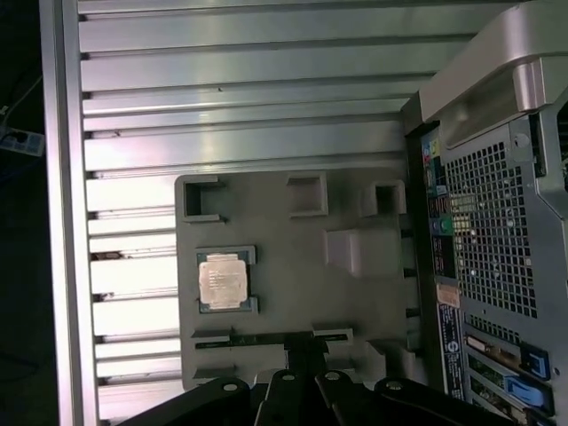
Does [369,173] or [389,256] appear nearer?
[389,256]

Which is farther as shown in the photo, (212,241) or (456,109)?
(212,241)

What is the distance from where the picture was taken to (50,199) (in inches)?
13.28

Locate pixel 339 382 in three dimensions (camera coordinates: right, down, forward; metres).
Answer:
(0.018, 0.053, 0.113)

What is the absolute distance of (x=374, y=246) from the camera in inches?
7.98

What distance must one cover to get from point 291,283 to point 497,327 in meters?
0.171

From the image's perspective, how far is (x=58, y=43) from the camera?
34.7 cm

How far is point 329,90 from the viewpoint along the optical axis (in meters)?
0.354

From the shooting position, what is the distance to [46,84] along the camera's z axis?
1.124ft

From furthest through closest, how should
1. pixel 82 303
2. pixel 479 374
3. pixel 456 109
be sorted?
pixel 82 303 > pixel 479 374 > pixel 456 109

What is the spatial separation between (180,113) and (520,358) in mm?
344

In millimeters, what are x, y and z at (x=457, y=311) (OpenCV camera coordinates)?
(151, 80, 301)

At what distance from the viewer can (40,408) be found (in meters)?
1.119

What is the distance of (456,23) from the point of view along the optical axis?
36.2 cm

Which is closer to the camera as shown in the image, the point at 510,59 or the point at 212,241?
the point at 510,59

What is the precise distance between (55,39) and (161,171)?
17.0cm

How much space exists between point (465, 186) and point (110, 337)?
34.6 centimetres

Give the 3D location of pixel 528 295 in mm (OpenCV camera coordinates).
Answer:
(150, 47, 212)

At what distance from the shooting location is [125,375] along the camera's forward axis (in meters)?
0.336

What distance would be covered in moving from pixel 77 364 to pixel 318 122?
1.088 ft

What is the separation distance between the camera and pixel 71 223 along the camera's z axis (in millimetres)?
340

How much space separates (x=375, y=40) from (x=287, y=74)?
0.099m

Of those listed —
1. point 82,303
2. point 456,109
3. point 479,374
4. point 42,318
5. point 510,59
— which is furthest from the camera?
point 42,318
